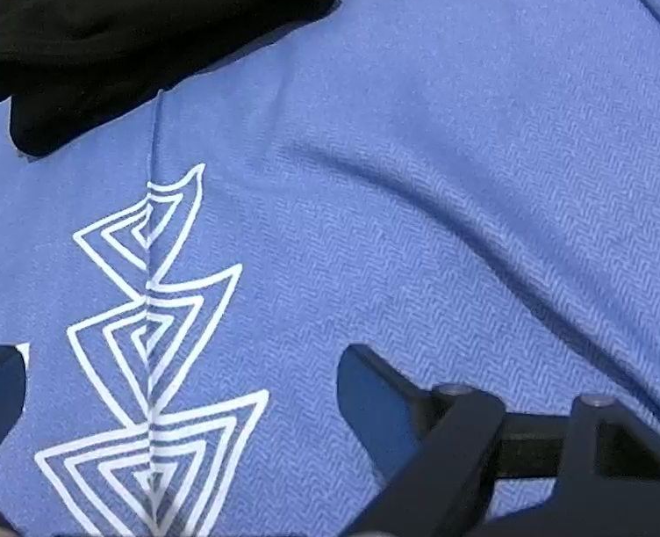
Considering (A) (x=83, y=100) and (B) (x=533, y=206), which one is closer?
(B) (x=533, y=206)

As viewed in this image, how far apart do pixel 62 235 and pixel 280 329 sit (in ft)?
0.476

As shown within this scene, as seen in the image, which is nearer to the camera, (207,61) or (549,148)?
(549,148)

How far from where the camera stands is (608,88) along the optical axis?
23.3cm

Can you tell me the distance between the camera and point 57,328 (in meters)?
0.274

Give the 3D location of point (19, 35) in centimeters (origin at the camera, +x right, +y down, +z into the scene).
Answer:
(-17.5, -13.3, 32.8)

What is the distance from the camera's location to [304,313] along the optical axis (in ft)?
0.760

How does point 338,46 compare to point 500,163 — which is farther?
point 338,46

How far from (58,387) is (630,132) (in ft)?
0.806

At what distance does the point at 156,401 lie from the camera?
0.231 metres

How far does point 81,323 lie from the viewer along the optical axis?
0.883ft

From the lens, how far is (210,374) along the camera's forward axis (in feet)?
0.760

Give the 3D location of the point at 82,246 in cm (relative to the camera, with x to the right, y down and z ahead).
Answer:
(-11.9, -1.0, 29.9)

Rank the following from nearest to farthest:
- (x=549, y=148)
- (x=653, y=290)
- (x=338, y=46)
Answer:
(x=653, y=290) < (x=549, y=148) < (x=338, y=46)

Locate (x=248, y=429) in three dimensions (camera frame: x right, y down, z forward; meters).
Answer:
(-0.026, 0.054, 0.213)

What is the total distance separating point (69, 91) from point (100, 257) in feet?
0.392

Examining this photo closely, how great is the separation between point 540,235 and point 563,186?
2.4cm

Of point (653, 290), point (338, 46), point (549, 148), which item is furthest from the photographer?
point (338, 46)

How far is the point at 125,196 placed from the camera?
30.8 cm

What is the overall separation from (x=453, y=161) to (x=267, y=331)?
91 mm

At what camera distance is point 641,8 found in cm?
24.8

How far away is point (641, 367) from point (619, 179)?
0.227 ft

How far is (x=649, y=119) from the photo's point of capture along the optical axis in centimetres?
21.9
